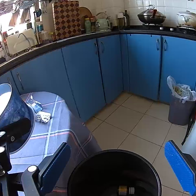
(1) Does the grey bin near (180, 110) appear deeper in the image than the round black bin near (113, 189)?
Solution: Yep.
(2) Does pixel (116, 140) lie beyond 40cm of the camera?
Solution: Yep.
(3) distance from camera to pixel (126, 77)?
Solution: I'd say 144cm.
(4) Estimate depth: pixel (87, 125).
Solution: It's about 119cm away.
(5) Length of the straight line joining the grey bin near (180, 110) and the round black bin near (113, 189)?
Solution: Somewhere around 85cm.
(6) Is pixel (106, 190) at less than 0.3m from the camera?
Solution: Nope.
